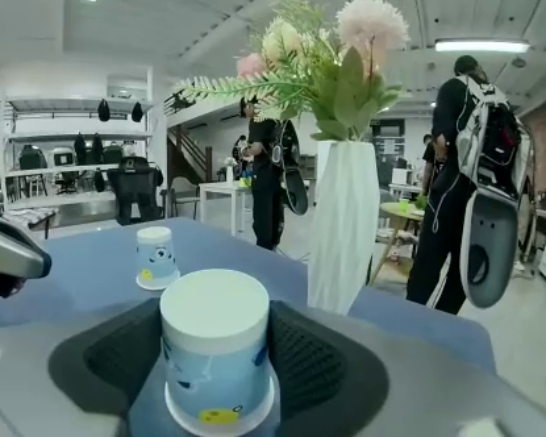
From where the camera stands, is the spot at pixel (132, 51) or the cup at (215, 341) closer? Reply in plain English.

The cup at (215, 341), by the look of it.

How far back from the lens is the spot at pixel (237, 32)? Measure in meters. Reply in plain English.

The camera is 1.90 meters from the spot at pixel (237, 32).

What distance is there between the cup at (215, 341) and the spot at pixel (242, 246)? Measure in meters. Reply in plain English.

About 0.40 meters, straight-line.

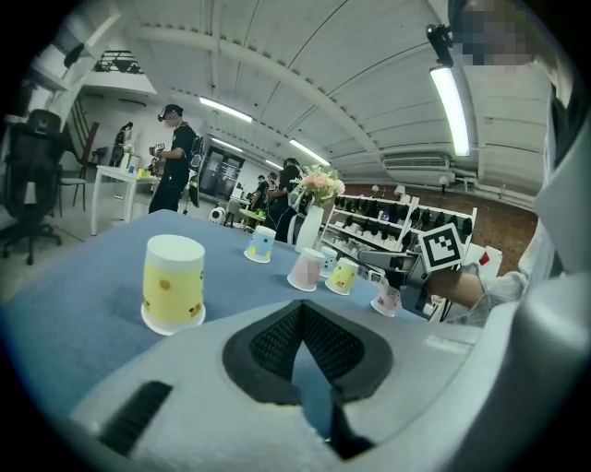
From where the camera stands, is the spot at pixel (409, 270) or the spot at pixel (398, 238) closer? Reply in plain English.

The spot at pixel (409, 270), by the look of it.

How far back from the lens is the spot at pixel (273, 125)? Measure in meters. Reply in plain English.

The camera is 3.12 meters from the spot at pixel (273, 125).

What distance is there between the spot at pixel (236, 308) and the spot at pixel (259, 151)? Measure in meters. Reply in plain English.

About 5.95 meters, straight-line.

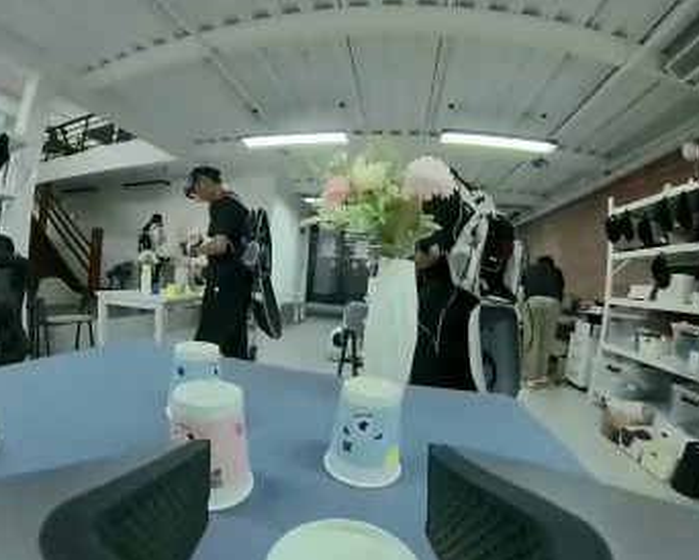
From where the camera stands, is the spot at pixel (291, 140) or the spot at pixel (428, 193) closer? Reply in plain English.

The spot at pixel (428, 193), by the look of it.

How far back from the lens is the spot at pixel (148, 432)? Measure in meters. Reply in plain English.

The camera is 0.27 meters from the spot at pixel (148, 432).

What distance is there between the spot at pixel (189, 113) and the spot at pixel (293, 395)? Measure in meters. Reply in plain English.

About 4.14 meters, straight-line.

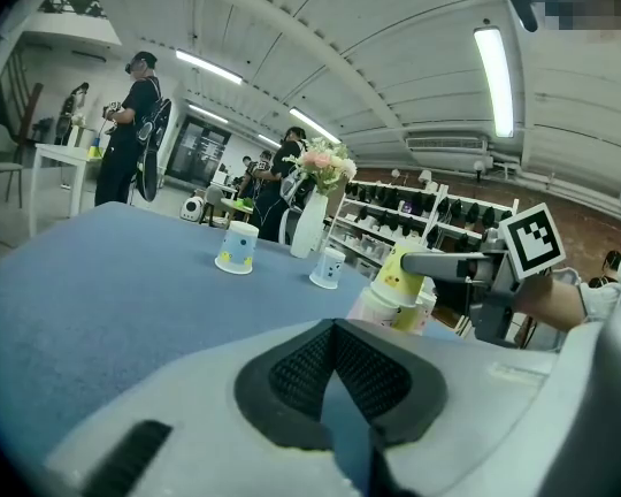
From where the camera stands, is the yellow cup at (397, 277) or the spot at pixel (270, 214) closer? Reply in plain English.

The yellow cup at (397, 277), by the look of it.

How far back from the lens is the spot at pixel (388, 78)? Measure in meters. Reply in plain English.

The camera is 1.49 meters from the spot at pixel (388, 78).

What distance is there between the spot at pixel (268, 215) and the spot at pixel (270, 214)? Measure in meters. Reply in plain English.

About 0.02 meters, straight-line.

